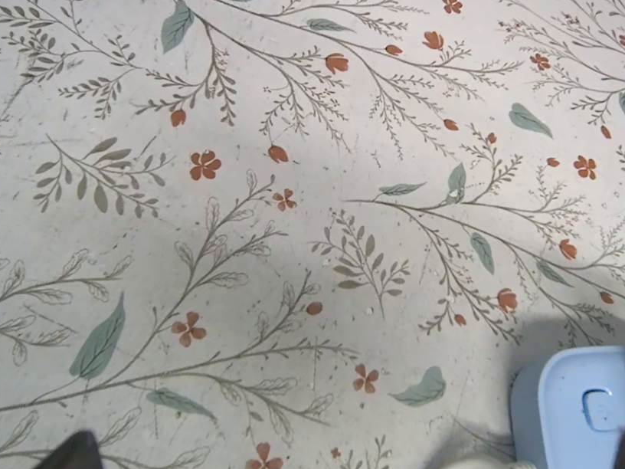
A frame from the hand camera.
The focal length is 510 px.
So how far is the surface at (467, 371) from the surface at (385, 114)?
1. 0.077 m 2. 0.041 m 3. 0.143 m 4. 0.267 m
3
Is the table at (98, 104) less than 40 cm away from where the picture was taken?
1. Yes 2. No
1
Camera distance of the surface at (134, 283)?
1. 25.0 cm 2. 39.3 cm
1
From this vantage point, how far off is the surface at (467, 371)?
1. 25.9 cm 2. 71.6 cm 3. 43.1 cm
1
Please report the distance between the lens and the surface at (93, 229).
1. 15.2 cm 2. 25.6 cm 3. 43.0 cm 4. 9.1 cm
2
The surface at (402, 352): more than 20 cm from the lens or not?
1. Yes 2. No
1
